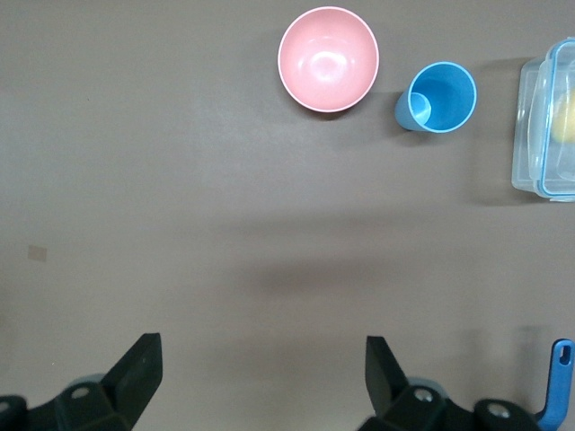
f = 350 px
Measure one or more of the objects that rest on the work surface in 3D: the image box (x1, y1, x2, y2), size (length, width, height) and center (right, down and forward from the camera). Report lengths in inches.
blue plastic cup: [395, 62, 477, 133]; [3.4, 3.1, 3.9]; [7.4, -6.0, 18.6] in
pink bowl: [278, 6, 379, 112]; [5.2, 5.1, 1.9]; [2.2, -8.4, 19.4] in

